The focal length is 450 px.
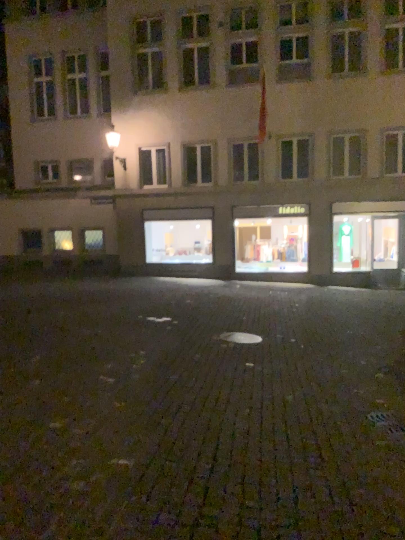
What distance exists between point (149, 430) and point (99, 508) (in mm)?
1152

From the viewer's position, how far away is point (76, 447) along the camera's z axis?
3.44m

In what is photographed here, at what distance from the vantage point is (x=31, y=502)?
2.71 metres

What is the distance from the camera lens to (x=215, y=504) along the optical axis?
2785mm

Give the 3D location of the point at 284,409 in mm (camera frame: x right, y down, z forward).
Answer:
(821, 1433, 4461)

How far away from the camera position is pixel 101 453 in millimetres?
3359

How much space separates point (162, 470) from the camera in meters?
3.16

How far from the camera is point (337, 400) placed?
4.74 m

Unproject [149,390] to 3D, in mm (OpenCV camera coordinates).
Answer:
(-559, 1361, 4875)

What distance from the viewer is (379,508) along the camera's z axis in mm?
2779

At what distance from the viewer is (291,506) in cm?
278

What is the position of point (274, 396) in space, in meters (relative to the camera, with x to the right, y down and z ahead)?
(0.78, 1.42, 4.83)

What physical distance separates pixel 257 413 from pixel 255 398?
419 mm

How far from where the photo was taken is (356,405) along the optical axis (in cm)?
463
